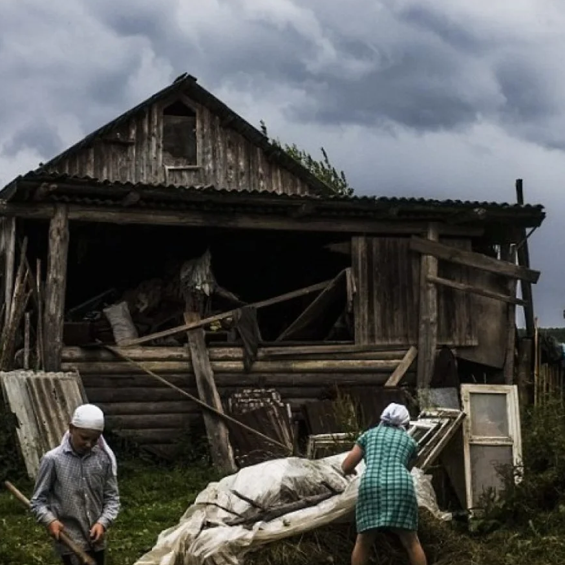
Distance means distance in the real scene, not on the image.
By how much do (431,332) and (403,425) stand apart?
7649mm

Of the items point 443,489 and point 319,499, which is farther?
point 443,489

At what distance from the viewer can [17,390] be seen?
13.7m

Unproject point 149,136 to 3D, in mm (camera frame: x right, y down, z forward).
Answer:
(-2683, -2956, 21852)

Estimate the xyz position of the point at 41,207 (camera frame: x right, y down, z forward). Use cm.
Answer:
(-326, -101, 1463)

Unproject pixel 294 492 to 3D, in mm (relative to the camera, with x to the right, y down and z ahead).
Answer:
(99, 1744, 8830)

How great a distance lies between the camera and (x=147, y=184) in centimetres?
1446

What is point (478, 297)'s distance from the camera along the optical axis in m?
16.8

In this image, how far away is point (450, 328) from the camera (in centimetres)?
1650

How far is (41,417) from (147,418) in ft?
6.08

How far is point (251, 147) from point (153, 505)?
11730mm

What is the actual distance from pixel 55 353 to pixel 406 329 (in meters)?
5.30

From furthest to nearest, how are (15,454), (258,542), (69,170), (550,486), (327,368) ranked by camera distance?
(69,170) > (327,368) > (15,454) > (550,486) > (258,542)

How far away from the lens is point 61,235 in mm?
14607

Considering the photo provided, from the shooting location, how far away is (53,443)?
13.5 m

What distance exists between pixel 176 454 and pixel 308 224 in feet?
12.7

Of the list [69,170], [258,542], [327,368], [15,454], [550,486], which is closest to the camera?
[258,542]

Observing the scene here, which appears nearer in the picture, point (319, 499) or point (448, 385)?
point (319, 499)

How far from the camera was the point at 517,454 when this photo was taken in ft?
36.4

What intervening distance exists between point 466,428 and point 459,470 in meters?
0.45

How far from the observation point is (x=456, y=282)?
53.4 ft

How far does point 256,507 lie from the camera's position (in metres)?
8.66

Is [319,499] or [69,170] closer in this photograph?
[319,499]
